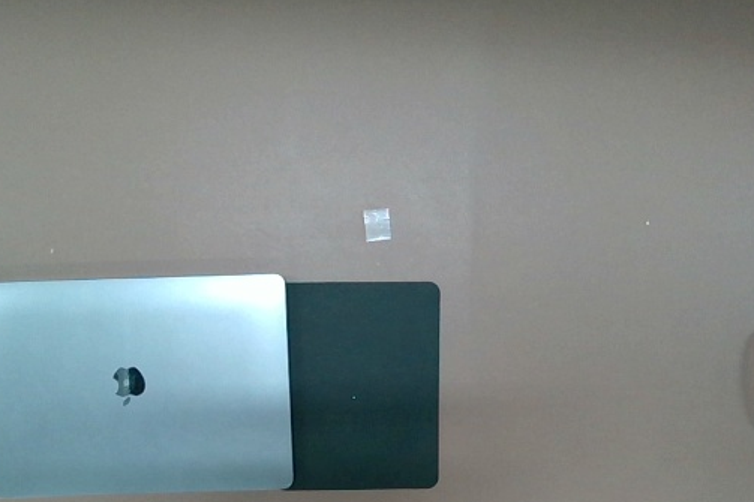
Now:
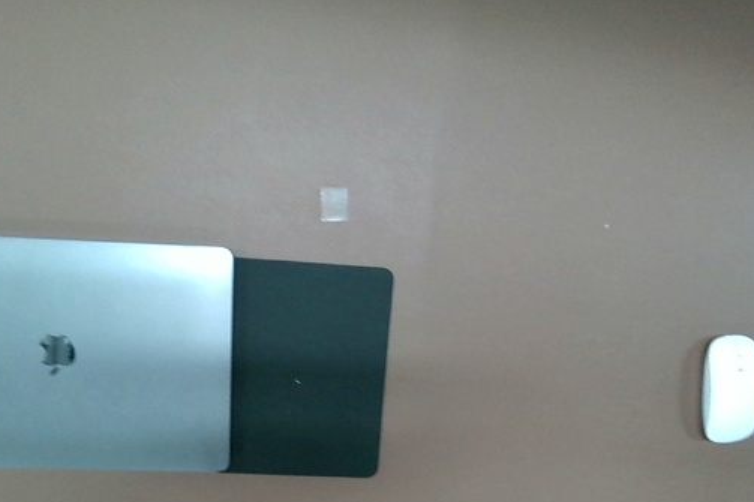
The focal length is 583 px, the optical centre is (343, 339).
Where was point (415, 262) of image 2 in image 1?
[460, 274]
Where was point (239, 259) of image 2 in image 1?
[290, 285]
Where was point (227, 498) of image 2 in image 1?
out of view
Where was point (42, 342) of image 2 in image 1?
[115, 375]
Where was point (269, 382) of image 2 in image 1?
[326, 400]
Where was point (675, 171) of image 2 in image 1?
[714, 163]
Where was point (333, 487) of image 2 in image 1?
[395, 499]
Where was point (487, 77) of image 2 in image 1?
[516, 91]
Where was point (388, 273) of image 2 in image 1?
[435, 287]
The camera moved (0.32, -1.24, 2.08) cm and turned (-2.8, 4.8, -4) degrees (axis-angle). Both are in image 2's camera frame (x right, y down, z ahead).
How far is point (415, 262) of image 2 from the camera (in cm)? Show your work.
In image 1: (460, 274)
Lens distortion: small
Corrected for the turn = (460, 274) rotated by (2.8, -4.8, 4) degrees = (416, 253)
Shift in y = 253 − 262 = -9 px, too small to triangulate
Depth by eye ≈ 54.8 cm
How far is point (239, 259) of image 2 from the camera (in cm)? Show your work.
In image 1: (290, 285)
Lens distortion: small
Corrected for the turn = (290, 285) rotated by (2.8, -4.8, 4) degrees = (245, 250)
Shift in y = 250 − 259 = -9 px, too small to triangulate
Depth by eye ≈ 53.2 cm
